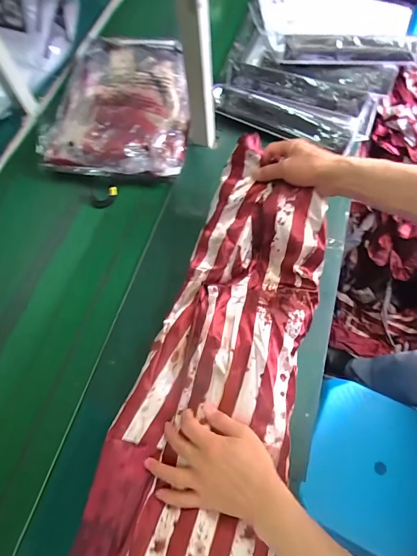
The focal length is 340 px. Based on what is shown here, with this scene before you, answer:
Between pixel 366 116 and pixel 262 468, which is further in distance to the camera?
pixel 366 116

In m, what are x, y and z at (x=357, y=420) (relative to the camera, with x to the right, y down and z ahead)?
(0.324, 0.309, 0.744)

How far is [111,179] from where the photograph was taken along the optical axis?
70.2 cm

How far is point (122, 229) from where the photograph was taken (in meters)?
0.701

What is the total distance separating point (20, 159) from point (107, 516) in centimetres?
65.7

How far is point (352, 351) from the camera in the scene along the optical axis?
1.225 meters

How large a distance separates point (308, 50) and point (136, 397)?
75.1 centimetres

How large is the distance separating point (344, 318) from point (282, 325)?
0.882 m

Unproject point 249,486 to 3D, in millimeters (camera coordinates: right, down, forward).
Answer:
(46, 237, 389)

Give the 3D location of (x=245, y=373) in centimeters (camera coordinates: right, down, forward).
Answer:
(5.2, 13.4, 47.7)

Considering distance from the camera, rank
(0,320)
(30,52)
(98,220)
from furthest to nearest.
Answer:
(30,52) → (98,220) → (0,320)

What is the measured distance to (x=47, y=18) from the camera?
80.6cm

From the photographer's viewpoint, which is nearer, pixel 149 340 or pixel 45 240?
pixel 149 340

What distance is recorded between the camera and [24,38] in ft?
2.594

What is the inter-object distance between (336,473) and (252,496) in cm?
43.4

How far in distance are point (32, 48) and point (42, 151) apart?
29.3 centimetres

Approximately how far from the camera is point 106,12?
1054 mm

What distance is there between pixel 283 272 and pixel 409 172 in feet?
0.704

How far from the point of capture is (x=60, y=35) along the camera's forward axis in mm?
845

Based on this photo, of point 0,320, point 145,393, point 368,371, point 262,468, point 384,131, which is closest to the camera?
point 262,468

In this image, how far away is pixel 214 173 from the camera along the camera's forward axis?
71.5 centimetres

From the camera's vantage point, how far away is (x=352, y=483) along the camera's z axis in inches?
27.74

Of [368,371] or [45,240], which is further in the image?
[368,371]
